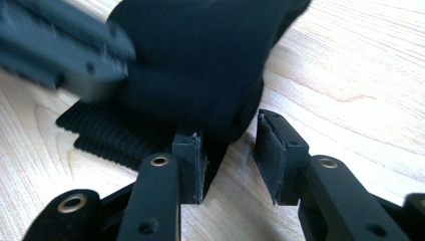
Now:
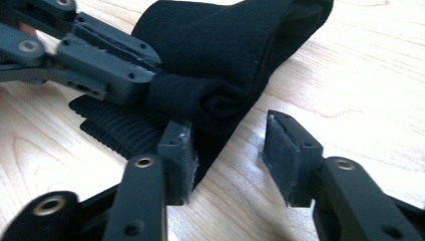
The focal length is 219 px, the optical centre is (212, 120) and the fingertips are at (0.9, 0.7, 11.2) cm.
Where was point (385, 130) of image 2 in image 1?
[396, 116]
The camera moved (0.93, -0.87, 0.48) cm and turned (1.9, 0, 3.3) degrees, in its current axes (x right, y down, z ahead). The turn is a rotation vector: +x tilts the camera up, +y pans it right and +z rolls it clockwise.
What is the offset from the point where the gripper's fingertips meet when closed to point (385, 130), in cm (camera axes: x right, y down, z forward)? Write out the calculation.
Match in image 1: (396, 116)
Lens distortion: small
With the camera's turn undone = (396, 116) rotated by (-1.9, 0, -3.3) degrees = (396, 113)
Shift in y = 113 - 130 = -17 px
Pixels from centre = 113 - 120 = -7 px
Depth = (focal length * move down - pixels from centre * move ahead) / shift = (219 * (-0.87) - (-7) * 0.48) / (-17) = (-190.53 - (-3.36)) / (-17) = -187.17 / (-17) = 11.0 cm
Right of the camera = (x - centre x) * depth / focal length = (385 - 212) * 11.0 / 219 = 8.7 cm
Down from the camera = (y - centre y) * depth / focal length = (130 - 120) * 11.0 / 219 = 0.5 cm
Offset = (right, down, depth) - fingertips = (8.7, 0.5, 11.0) - (0.9, 0.7, 11.2) = (7.8, -0.2, -0.2) cm
Would closing now pinch that exact spot? no
